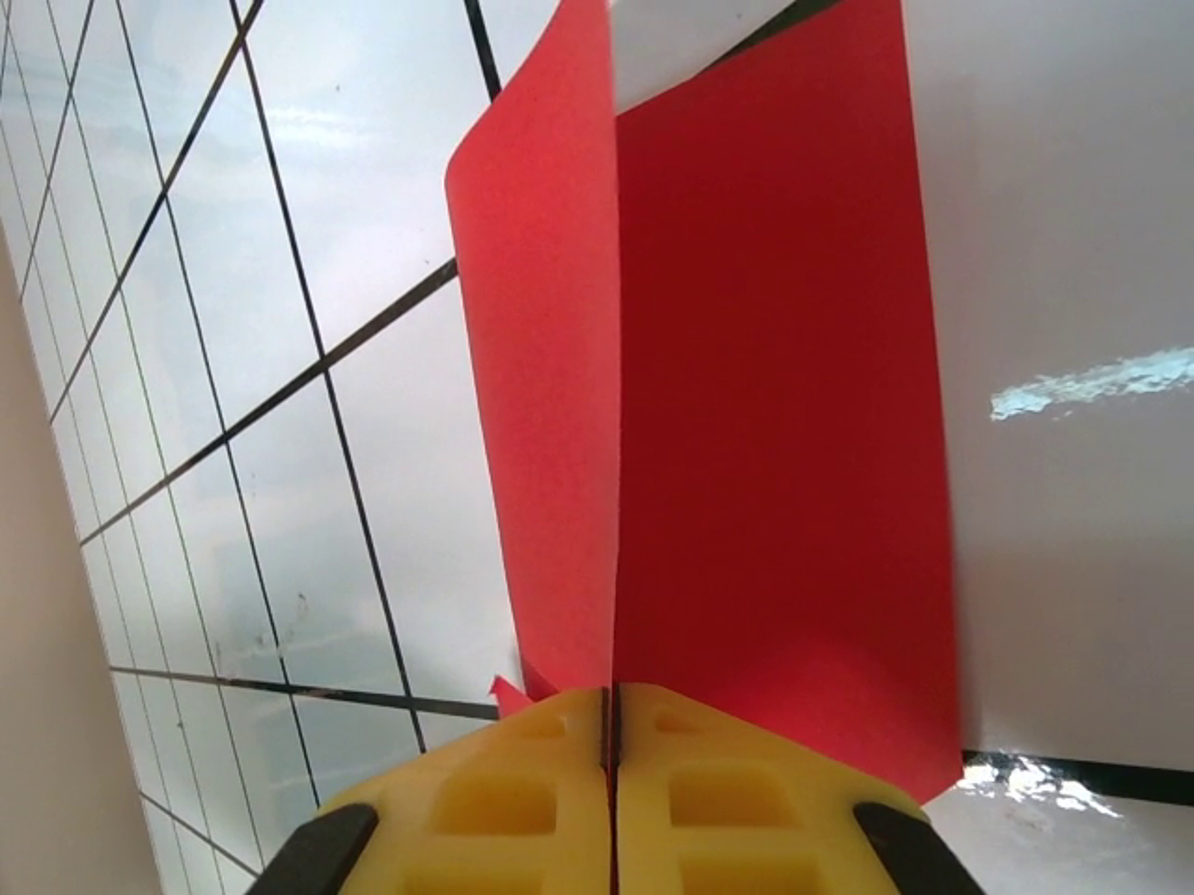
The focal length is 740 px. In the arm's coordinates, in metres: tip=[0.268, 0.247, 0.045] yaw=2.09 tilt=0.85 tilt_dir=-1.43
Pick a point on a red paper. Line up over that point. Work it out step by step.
Red paper: pixel (777, 554)
Where the gripper would land: (752, 652)
Offset right in the image ≈ 0.004 m
Offset up in the image ≈ 0.016 m
Image right, in the arm's axes = (cos(yaw), sin(yaw)) = (cos(2.09), sin(2.09)) = (-0.496, 0.868)
Image up, in the arm's axes = (-sin(yaw), cos(yaw)) = (-0.868, -0.496)
Move = offset right * image right + offset up * image up = 0.004 * (-0.496, 0.868) + 0.016 * (-0.868, -0.496) = (-0.016, -0.004) m
New position = tip + move = (0.268, 0.247) + (-0.016, -0.004) = (0.252, 0.243) m
Length of the move = sqrt((-0.016)^2 + (-0.004)^2) = 0.016 m
Lined up already (within 0.02 m)? 0.016 < 0.02, so yes
